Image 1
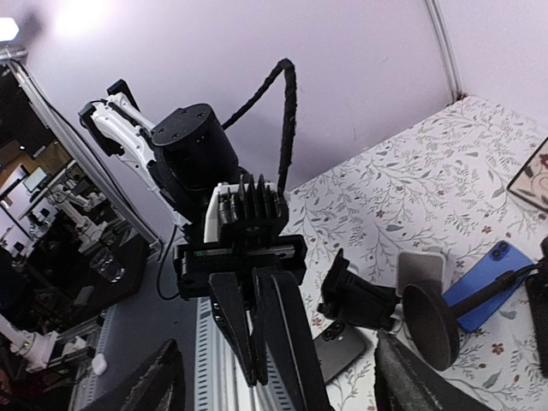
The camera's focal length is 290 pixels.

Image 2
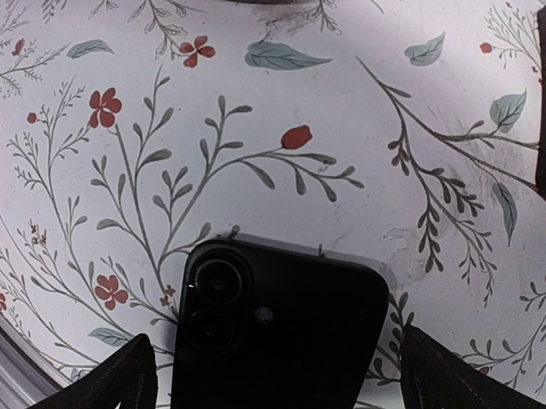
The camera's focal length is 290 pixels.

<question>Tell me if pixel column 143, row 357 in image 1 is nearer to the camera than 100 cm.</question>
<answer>Yep</answer>
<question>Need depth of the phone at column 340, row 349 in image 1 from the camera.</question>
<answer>That's 36.3 cm.</answer>
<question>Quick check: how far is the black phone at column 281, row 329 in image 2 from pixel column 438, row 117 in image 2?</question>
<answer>About 9.7 cm apart.</answer>
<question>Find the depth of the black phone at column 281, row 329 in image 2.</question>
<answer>Around 9.3 cm.</answer>
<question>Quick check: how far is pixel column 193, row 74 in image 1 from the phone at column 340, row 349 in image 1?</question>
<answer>That's roughly 64.5 cm.</answer>
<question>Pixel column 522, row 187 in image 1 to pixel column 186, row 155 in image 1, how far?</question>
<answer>It's about 51.9 cm.</answer>
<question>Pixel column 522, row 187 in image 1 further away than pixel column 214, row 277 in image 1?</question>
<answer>Yep</answer>
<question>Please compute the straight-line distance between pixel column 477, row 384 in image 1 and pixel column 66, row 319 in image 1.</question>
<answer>roughly 346.6 cm</answer>
